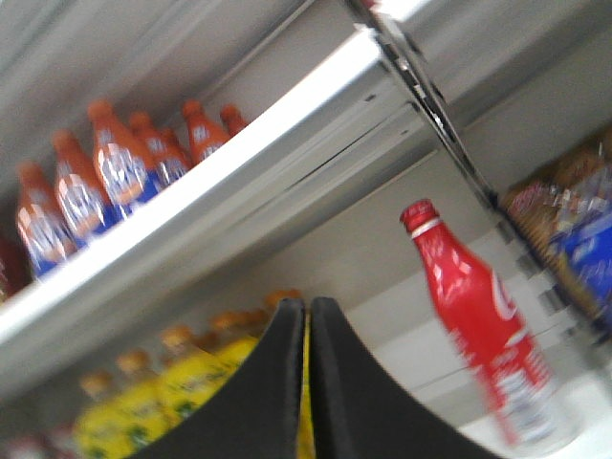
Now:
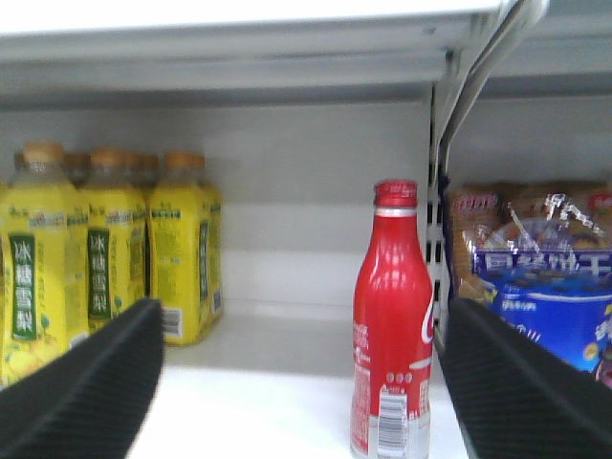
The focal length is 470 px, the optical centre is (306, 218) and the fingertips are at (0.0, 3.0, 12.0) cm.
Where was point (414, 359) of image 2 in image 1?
[506, 336]
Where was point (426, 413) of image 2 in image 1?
[549, 381]
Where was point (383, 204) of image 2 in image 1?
[413, 227]
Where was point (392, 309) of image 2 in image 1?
[463, 302]
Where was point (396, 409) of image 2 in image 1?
[517, 389]
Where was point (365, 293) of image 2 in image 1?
[441, 304]
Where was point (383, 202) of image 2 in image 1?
[412, 226]
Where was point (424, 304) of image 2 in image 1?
[485, 283]
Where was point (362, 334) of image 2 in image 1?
[458, 336]
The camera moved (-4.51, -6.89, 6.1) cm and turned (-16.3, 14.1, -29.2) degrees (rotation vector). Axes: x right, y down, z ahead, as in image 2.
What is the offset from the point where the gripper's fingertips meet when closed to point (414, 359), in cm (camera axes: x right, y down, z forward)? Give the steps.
Match in image 1: (506, 336)
Lens distortion: small
With the camera's turn undone = (506, 336) rotated by (16.3, -14.1, 29.2) degrees = (336, 248)
Parallax in y = 248 - 359 = -111 px
Pixels from centre = 248 - 218 = 30 px
Depth = (focal length × move down - pixels from centre × move ahead) / parallax = (470 × (-6.89) - 30 × 6.1) / (-111) = (-3238.3 - 183) / (-111) = -3421.3 / (-111) = 30.8 cm
Right of the camera = (x - centre x) × depth / focal length = (414 - 306) × 30.8 / 470 = 7.1 cm
Down from the camera = (y - centre y) × depth / focal length = (359 - 218) × 30.8 / 470 = 9.2 cm
Offset = (right, down, depth) - fingertips = (7.1, 9.2, 30.8) - (0.0, 3.0, 12.0) = (7.1, 6.2, 18.8) cm
Between the fingers? no
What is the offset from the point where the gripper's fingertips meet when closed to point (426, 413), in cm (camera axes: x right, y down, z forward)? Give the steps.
Match in image 1: (549, 381)
Lens distortion: small
With the camera's turn undone = (549, 381) rotated by (16.3, -14.1, 29.2) degrees = (347, 296)
Parallax in y = 296 - 413 = -117 px
Pixels from centre = 296 - 218 = 78 px
Depth = (focal length × move down - pixels from centre × move ahead) / parallax = (470 × (-6.89) - 78 × 6.1) / (-117) = (-3238.3 - 475.8) / (-117) = -3714.1 / (-117) = 31.7 cm
Right of the camera ≈ 8.0 cm
Down from the camera ≈ 13.1 cm
Offset = (right, down, depth) - fingertips = (8.0, 13.1, 31.7) - (0.0, 3.0, 12.0) = (8.0, 10.1, 19.7) cm
Between the fingers? no
